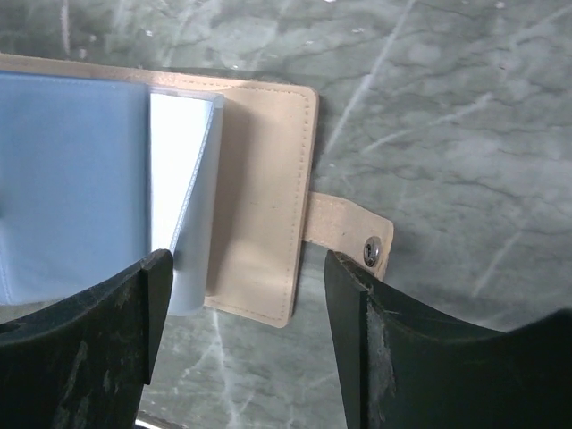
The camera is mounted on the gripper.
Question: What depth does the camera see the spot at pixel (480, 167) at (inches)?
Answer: about 5.6 in

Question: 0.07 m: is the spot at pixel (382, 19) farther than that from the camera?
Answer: yes

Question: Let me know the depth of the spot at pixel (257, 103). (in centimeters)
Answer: about 15.5 cm

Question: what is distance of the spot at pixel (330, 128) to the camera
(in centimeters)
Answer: about 15.1 cm

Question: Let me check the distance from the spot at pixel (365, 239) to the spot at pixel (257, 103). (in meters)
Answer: about 0.070 m

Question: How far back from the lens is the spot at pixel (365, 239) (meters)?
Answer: about 0.160 m

